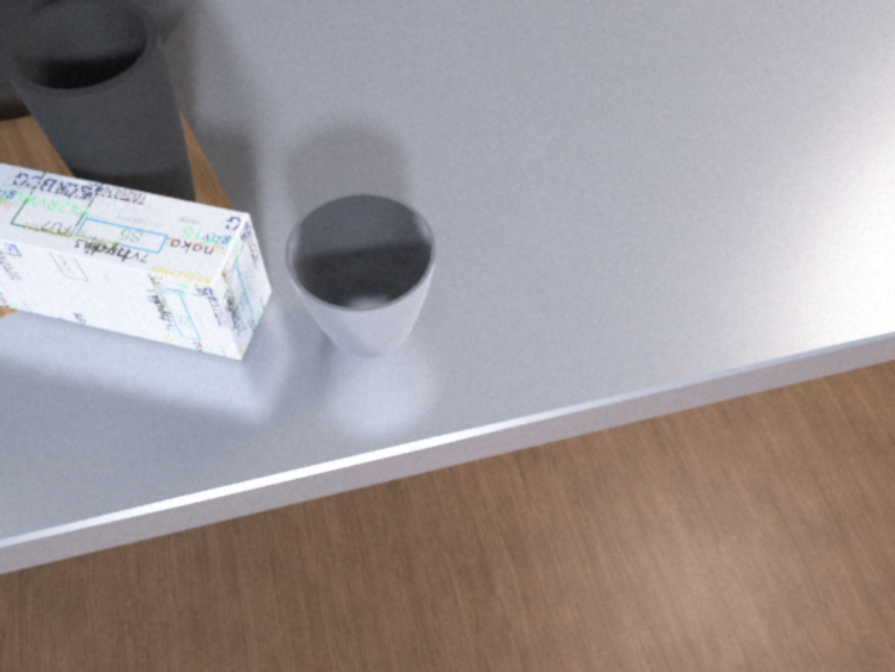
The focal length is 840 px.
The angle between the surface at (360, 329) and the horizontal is 80 deg.
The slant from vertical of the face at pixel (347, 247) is 12 deg.
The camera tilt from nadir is 32 deg.
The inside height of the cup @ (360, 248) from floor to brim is 0.048 m.
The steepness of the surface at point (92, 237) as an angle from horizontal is 0 deg.
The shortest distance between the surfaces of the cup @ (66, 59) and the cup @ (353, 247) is 0.070 m.
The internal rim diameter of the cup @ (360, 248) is 0.054 m.
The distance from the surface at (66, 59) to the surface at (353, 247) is 0.141 m.
